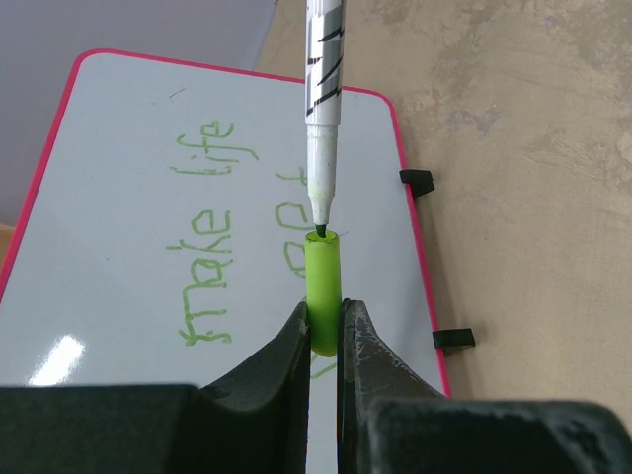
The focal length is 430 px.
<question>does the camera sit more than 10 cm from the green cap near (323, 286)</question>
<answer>Yes</answer>
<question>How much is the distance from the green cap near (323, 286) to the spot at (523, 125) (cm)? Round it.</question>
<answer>32 cm</answer>
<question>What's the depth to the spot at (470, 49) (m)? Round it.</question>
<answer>0.44 m</answer>
